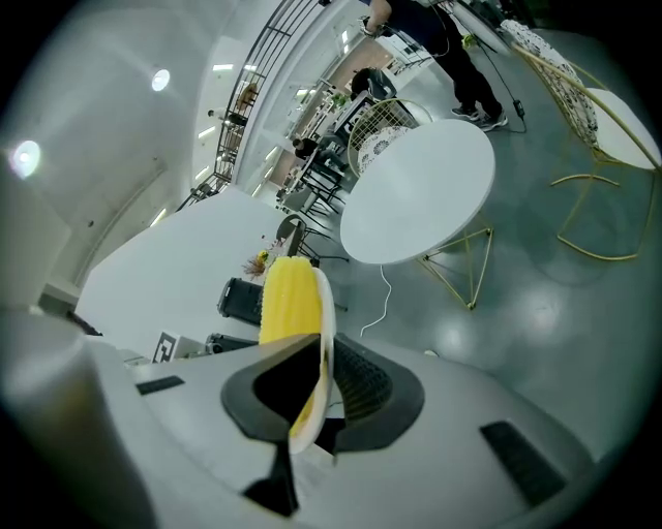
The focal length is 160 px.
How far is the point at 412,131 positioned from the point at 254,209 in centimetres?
379.4

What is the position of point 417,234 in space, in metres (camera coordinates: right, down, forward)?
(0.170, -0.051, 0.278)

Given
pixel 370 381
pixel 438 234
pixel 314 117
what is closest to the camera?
pixel 370 381

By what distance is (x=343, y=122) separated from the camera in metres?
1.53

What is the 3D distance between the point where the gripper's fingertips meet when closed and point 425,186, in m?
0.37

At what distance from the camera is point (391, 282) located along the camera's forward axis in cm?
105.9

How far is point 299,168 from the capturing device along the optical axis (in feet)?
8.64

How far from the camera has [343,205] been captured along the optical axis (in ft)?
7.99

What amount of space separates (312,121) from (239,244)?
3.96m

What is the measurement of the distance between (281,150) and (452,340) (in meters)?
5.73

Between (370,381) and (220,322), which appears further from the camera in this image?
(220,322)

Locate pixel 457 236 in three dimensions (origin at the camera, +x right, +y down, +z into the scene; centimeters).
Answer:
(74.3, -14.1, 75.5)

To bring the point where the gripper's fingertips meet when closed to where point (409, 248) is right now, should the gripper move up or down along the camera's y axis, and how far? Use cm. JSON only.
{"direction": "up", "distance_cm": 7.6}

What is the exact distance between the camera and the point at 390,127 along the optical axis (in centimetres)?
74.4

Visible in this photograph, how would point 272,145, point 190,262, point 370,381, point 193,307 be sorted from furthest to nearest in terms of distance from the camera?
point 272,145 → point 190,262 → point 193,307 → point 370,381

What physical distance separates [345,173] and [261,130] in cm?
318.2

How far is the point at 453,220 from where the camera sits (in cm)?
21.8

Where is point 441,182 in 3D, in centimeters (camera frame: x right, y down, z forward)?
(23.3, -16.3, 26.7)

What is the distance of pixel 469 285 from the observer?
24.45 inches

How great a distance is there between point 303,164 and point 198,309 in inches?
119.37

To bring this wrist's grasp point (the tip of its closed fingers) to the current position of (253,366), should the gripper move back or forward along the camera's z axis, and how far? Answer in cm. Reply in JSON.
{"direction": "back", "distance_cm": 4.8}

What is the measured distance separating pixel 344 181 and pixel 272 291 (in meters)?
3.10

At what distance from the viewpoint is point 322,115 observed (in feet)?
11.17

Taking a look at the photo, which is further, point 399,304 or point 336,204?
point 336,204

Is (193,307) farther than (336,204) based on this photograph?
No

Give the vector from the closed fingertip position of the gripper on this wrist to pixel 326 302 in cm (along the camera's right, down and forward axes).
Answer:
(0.4, -2.1, 1.1)

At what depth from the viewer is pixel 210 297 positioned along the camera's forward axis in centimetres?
200.5
